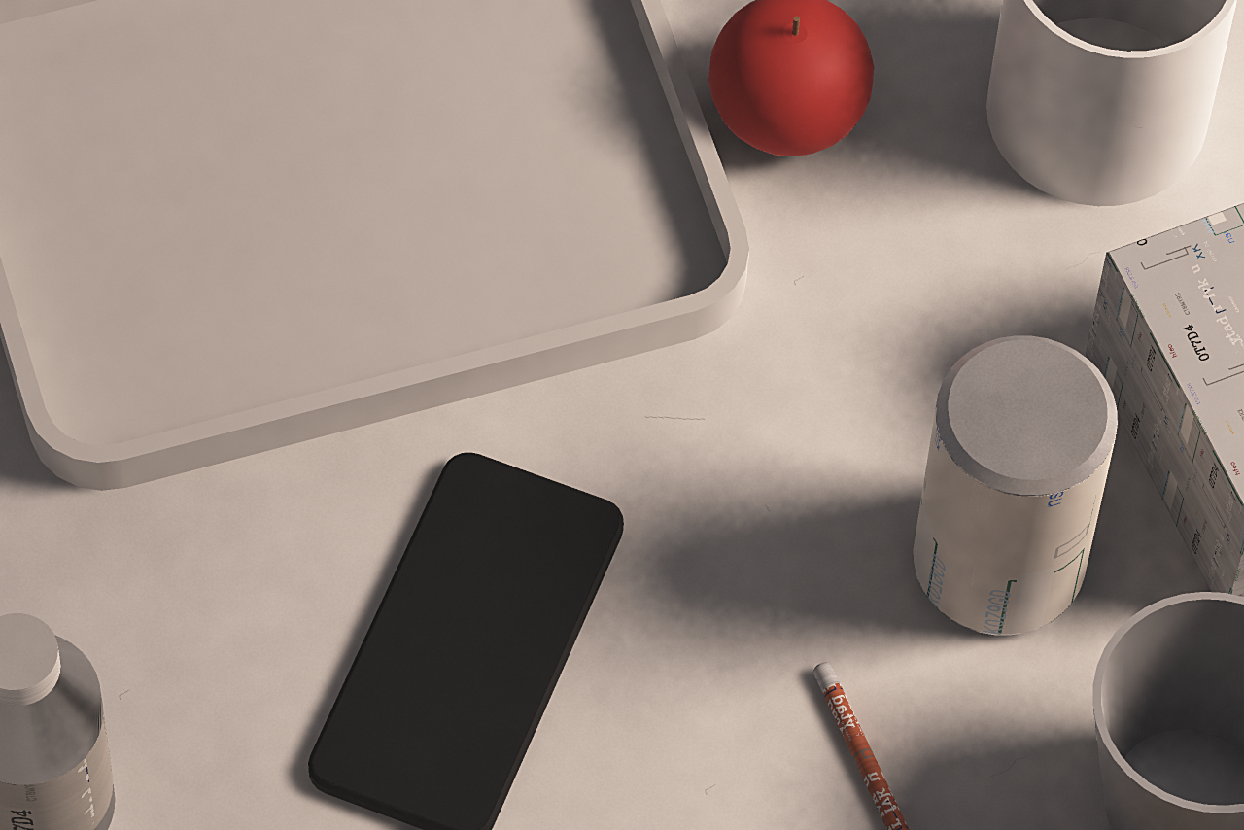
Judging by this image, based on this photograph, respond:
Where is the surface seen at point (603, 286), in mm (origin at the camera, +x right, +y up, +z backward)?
(-7, 50, -2113)

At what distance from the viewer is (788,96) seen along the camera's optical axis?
2.100m

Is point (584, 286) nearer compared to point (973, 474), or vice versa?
point (973, 474)

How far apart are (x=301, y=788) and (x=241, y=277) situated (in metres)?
0.220

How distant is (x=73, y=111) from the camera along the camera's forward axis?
7.037ft

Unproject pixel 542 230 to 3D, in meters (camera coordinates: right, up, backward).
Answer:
(-0.031, 0.072, -2.124)

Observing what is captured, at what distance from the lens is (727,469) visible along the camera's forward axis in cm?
207.9

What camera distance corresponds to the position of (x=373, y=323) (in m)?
2.102

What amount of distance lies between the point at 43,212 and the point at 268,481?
0.149 m

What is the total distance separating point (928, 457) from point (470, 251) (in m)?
0.230

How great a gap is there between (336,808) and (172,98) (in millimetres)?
316

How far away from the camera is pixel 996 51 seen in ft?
6.954

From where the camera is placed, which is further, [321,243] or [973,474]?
[321,243]

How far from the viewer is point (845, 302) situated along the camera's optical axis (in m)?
2.115

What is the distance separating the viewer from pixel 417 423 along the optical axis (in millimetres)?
2085

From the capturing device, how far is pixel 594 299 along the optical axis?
2110 millimetres

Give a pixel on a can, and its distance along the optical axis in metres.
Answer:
(1014,484), 1.942 metres
